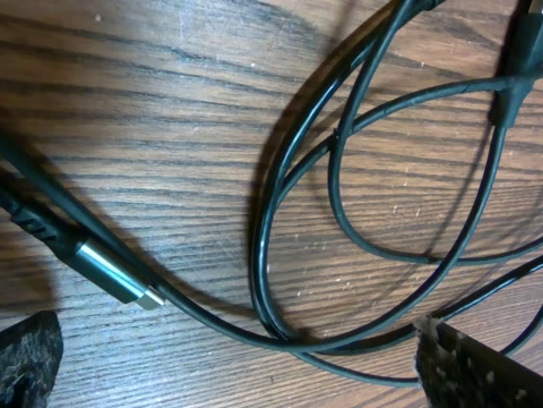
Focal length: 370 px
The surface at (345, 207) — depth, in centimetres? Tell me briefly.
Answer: Roughly 13.0 cm from the viewpoint.
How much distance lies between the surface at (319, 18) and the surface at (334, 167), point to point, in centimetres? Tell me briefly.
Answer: ~4.1 cm
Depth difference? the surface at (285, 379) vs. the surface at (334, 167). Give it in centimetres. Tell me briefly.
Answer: The gap is 4.0 cm.
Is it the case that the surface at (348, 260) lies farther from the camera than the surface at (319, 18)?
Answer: Yes
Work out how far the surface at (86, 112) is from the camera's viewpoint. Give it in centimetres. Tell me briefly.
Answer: 8.2 cm.
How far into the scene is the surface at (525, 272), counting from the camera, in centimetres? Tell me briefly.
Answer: Roughly 19.6 cm from the viewpoint.
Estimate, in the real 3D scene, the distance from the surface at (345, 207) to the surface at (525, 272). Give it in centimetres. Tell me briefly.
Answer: Just about 12.8 cm.
